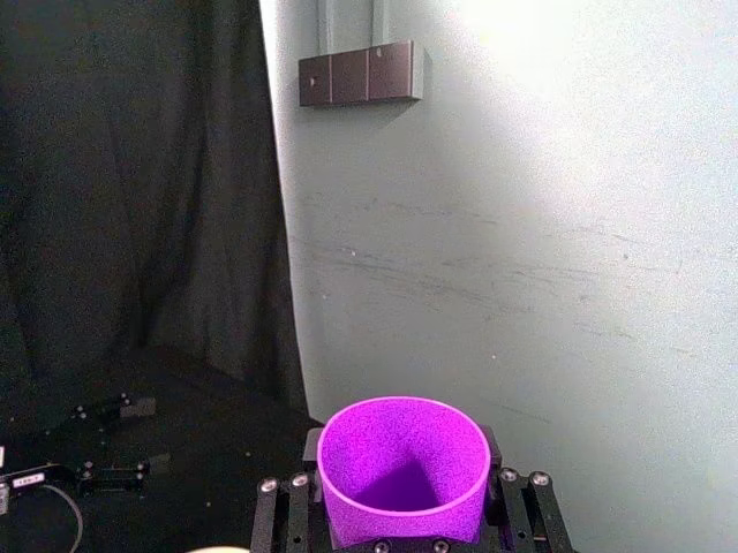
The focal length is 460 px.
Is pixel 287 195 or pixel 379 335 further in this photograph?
pixel 287 195

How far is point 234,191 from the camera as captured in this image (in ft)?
3.163

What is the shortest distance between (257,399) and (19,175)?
53.2cm

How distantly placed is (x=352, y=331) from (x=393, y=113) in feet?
1.504

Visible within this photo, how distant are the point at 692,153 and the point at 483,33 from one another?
34.1cm

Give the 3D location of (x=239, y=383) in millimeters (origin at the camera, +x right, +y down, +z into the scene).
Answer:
(-219, 180, 771)

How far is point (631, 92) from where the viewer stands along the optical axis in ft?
1.938

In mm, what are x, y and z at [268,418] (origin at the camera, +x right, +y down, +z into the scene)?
(-148, 210, 670)

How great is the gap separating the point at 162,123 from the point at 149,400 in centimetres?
59.3

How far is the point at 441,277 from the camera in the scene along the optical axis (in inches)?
32.63

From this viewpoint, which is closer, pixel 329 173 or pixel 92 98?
pixel 92 98

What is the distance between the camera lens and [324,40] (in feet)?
2.855

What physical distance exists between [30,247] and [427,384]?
0.748 meters

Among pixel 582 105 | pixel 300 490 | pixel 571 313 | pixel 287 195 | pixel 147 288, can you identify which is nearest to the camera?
pixel 300 490

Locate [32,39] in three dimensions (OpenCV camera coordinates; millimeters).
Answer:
(-533, -378, 717)

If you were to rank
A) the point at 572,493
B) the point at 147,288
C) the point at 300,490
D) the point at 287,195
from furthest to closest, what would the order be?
the point at 287,195 > the point at 147,288 > the point at 572,493 > the point at 300,490

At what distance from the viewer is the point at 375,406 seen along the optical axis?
158 millimetres

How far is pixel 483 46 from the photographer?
69.6 cm

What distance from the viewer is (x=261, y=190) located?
955 millimetres

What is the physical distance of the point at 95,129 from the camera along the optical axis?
31.09 inches

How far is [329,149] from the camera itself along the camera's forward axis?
932 mm

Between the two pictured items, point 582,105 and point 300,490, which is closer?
point 300,490

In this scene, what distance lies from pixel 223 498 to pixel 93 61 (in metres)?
0.741
